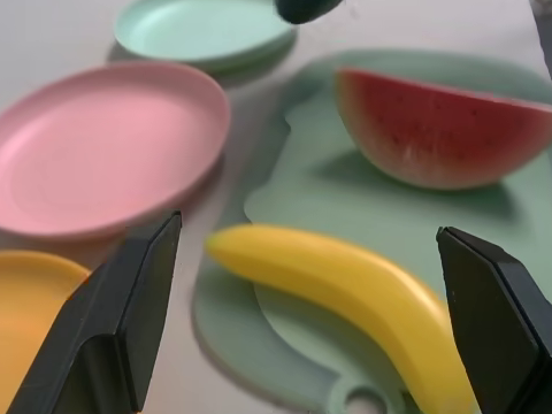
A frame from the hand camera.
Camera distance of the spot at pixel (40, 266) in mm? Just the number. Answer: 251
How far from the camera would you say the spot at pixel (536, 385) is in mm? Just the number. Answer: 81
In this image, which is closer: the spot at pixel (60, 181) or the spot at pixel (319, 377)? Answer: spot at pixel (319, 377)
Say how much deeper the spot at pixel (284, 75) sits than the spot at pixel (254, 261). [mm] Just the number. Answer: 176
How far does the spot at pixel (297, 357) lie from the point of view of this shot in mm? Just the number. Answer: 225
